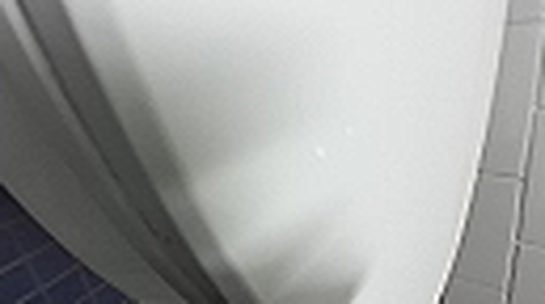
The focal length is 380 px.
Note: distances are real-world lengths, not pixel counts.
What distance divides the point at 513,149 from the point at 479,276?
176 millimetres

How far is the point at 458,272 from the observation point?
19.11 inches

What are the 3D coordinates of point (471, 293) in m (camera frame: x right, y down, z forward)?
(0.260, 0.186, 0.483)

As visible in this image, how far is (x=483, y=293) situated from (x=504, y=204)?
0.13 m

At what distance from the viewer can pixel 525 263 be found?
427 mm

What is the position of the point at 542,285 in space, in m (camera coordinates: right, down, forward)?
(0.311, 0.153, 0.423)

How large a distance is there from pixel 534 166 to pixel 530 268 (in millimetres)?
127

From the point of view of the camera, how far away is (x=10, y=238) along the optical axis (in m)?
0.47

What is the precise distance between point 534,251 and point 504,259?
1.36 inches

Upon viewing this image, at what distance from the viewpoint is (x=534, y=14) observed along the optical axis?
350 mm

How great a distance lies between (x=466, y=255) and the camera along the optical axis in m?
0.47

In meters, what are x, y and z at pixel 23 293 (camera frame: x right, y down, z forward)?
(-0.330, 0.187, 0.488)

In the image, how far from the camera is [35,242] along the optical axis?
1.629 feet

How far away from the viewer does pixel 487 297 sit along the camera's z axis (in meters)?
0.47

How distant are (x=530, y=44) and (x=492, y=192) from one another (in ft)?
0.52

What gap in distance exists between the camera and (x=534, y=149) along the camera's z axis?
0.38 meters

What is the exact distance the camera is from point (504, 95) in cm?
38.5
